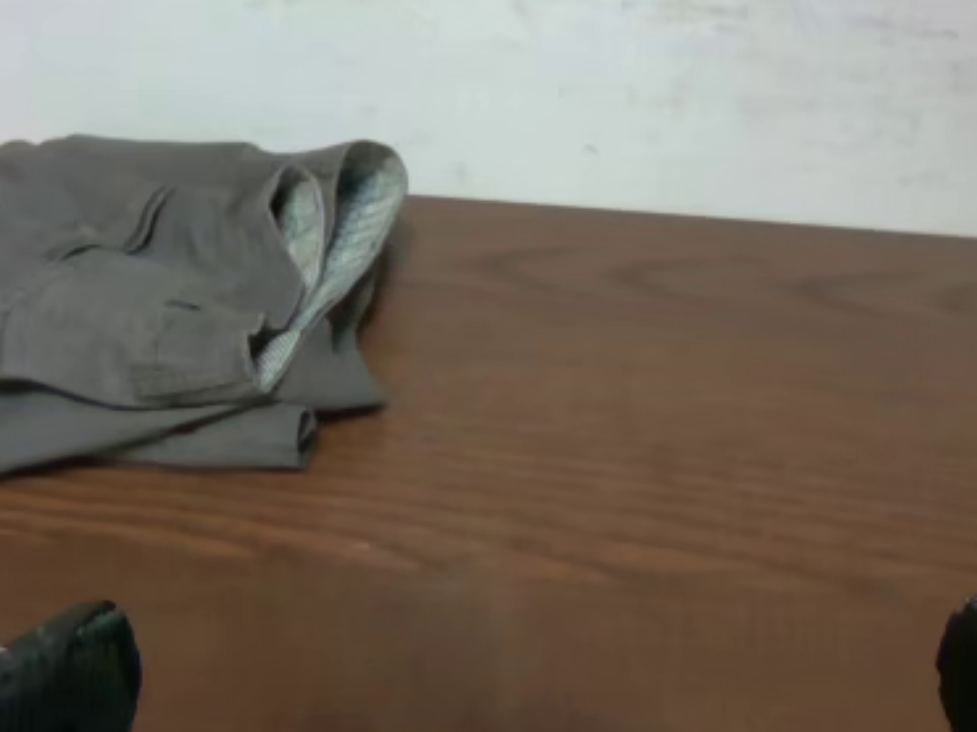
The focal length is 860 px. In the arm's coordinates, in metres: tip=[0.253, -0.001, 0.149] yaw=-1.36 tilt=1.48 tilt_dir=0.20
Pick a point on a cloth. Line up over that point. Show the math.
Cloth: at (96, 301)
Spot straight below the gripper: below the picture
Gap right in the picture: about -0.179 m
Gap up in the picture: about 0.248 m
Picture right, in the arm's axes = (cos(yaw), sin(yaw)) = (cos(-1.36), sin(-1.36)) = (0.209, -0.978)
Picture up, in the arm's axes = (-sin(yaw), cos(yaw)) = (0.978, 0.209)
Move = gap right * picture right + gap up * picture up = -0.179 * (0.209, -0.978) + 0.248 * (0.978, 0.209) = (0.205, 0.227) m
Target = tip + move = (0.253, -0.001) + (0.205, 0.227) = (0.458, 0.226) m
Length of the move = sqrt(0.205^2 + 0.227^2) = 0.306 m
Already lined up (within 0.02 m)? 0.306 >= 0.02, so no
